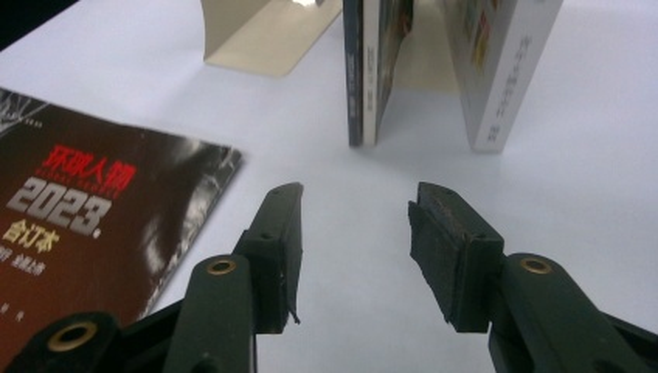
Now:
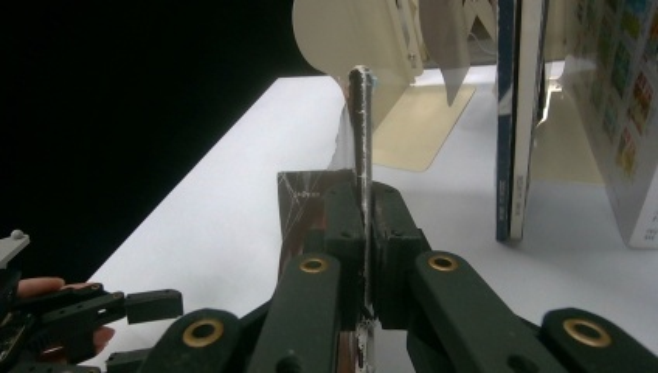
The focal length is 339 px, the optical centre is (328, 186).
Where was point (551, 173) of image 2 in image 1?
[413, 81]
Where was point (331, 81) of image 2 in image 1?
out of view
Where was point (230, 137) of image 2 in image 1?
[47, 30]
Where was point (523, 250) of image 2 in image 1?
[374, 156]
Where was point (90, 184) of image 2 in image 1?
out of view
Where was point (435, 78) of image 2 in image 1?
out of view
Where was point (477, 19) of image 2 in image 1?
out of view
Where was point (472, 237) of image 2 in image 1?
[326, 144]
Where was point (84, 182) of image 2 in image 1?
out of view
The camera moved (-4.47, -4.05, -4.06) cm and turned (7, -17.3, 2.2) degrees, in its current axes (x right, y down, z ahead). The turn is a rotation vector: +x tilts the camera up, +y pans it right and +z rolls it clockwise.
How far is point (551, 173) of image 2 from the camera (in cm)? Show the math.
Match in image 1: (413, 81)
Lens distortion: small
With the camera's turn undone = (413, 81) rotated by (-7, 17.3, -2.2) degrees = (526, 109)
Shift in y = 109 − 173 = -64 px
Pixels from centre = 109 − 186 = -77 px
Depth = (focal length × move down − pixels from centre × move ahead) ÷ shift = (339 × (-4.05) − (-77) × (-4.06)) ÷ (-64) = (-1372.95 − 312.62) ÷ (-64) = -1685.57 ÷ (-64) = 26.3 cm
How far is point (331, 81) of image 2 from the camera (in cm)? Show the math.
Match in image 1: out of view, so can't triangulate
Depth ≈ 51.5 cm
